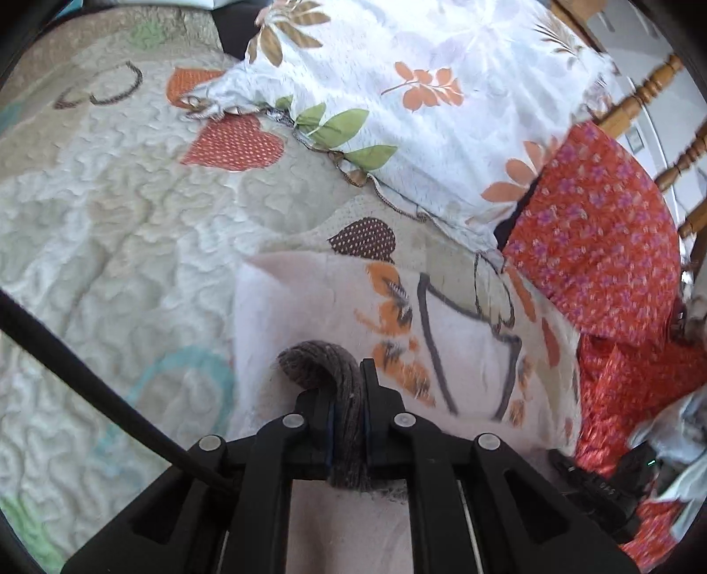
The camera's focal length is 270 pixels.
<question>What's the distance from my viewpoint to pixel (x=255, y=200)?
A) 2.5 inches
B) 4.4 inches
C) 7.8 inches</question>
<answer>C</answer>
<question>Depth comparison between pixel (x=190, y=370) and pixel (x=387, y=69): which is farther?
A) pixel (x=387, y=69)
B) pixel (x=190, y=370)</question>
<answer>A</answer>
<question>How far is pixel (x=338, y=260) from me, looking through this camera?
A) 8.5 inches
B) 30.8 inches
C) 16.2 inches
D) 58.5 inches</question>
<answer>A</answer>
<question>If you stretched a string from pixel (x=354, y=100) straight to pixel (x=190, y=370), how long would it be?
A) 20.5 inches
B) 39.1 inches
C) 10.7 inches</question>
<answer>C</answer>
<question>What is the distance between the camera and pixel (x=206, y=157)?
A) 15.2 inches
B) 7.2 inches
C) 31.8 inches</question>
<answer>B</answer>
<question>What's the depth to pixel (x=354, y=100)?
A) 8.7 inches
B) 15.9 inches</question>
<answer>A</answer>
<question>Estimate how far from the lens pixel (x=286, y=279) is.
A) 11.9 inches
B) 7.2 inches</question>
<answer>B</answer>
